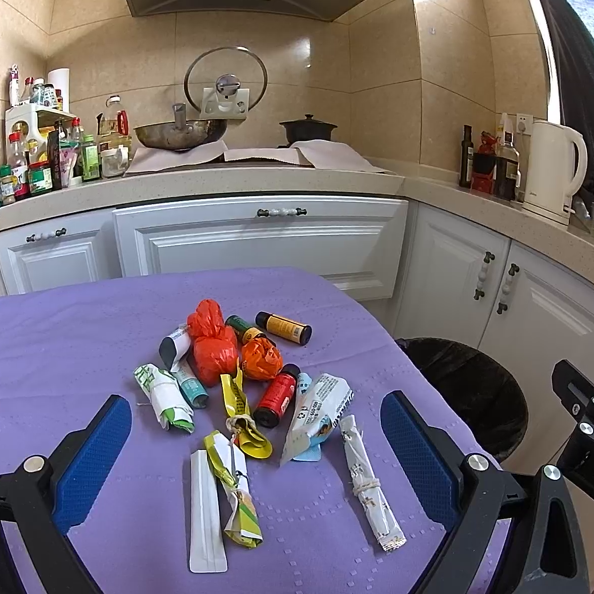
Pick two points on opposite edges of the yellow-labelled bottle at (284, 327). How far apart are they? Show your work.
True size ~ 7.3 cm
Endpoints: (255, 317), (310, 337)
Size in the image = sqrt((310 - 255)**2 + (337 - 317)**2) = 59 px
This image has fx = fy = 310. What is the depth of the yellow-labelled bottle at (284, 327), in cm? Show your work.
Distance = focal length * true size / size in the image = 310 * 7.3 / 59 = 38.4 cm
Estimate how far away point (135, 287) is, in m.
0.49
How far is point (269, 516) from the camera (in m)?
0.18
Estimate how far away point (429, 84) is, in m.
0.69
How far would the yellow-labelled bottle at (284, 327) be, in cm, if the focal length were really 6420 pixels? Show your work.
Distance = focal length * true size / size in the image = 6420 * 7.3 / 59 = 794.3 cm
